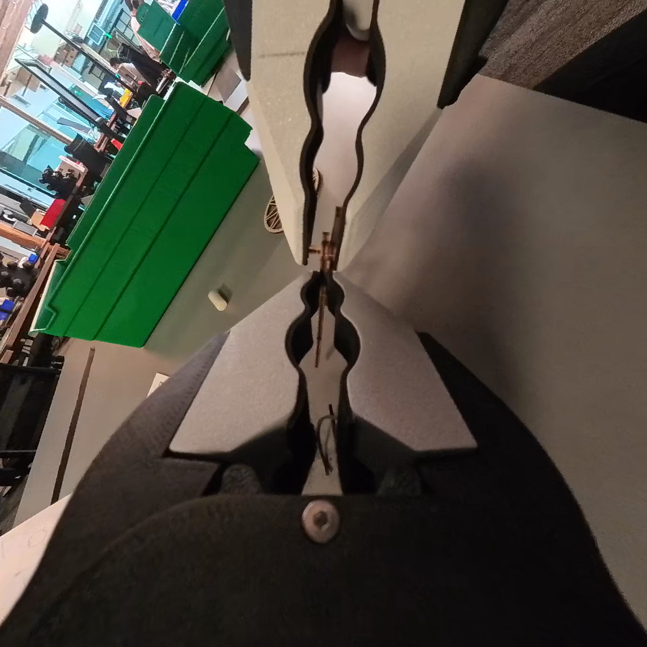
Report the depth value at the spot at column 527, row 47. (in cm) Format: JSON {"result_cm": 99.6}
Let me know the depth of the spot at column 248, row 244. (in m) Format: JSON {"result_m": 0.295}
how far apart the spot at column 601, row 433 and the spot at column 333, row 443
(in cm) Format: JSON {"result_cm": 10.3}
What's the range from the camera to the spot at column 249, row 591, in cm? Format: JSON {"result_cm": 4.5}
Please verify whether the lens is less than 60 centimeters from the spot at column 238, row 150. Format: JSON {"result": true}
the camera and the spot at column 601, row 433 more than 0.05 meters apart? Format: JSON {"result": true}
